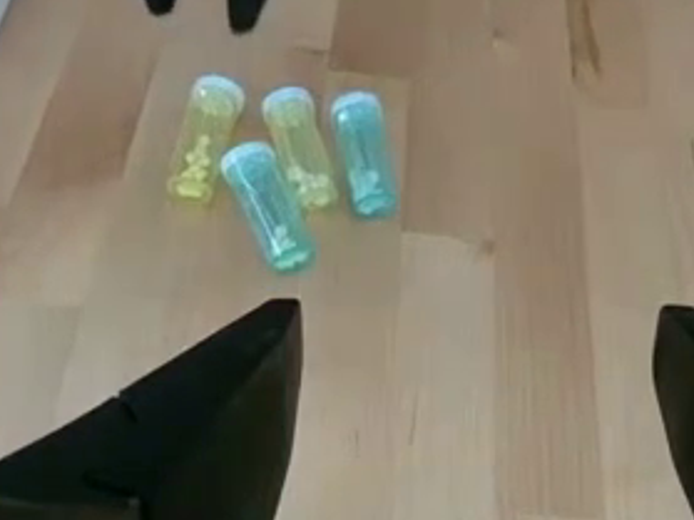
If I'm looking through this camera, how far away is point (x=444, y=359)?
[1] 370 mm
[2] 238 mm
1

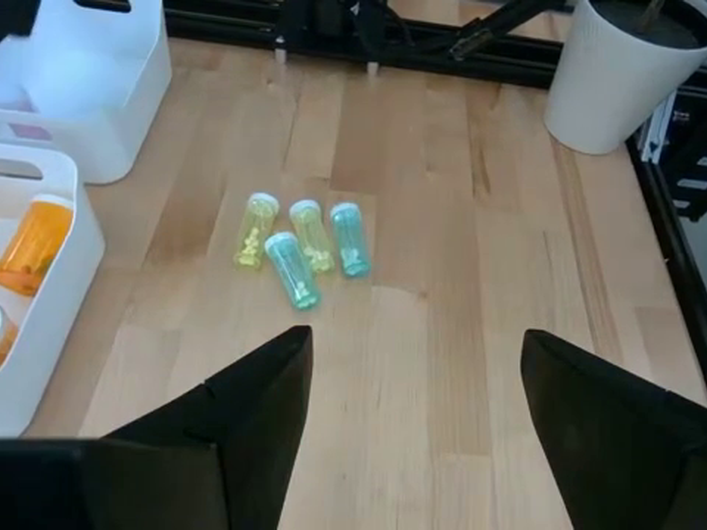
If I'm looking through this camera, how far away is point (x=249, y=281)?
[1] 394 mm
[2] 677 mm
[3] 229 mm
1

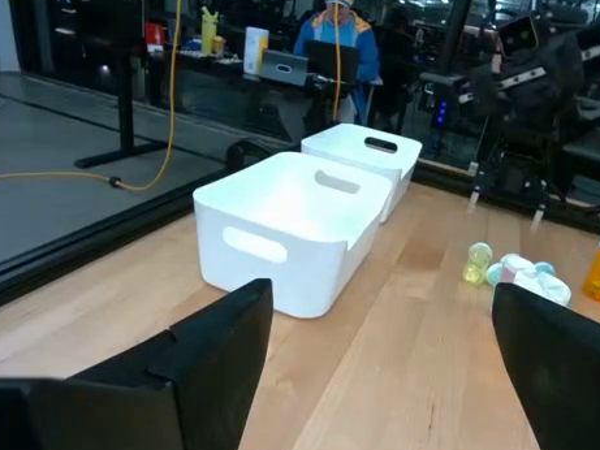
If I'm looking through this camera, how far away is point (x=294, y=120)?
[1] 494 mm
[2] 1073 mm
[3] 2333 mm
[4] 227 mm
3

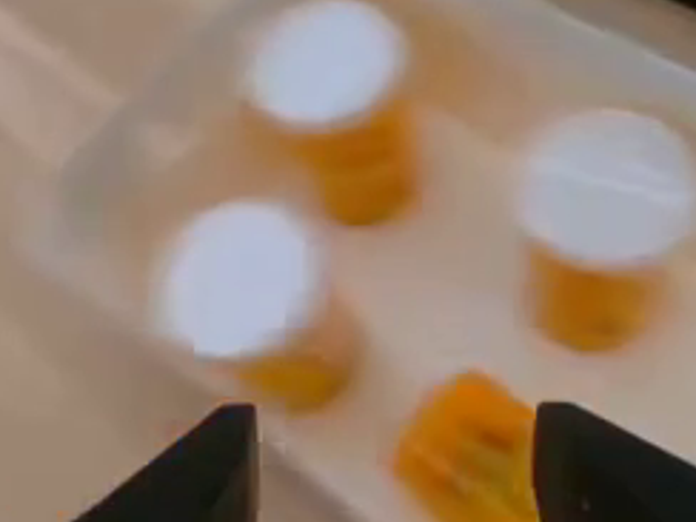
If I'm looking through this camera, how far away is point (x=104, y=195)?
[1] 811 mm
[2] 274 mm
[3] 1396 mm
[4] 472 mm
2

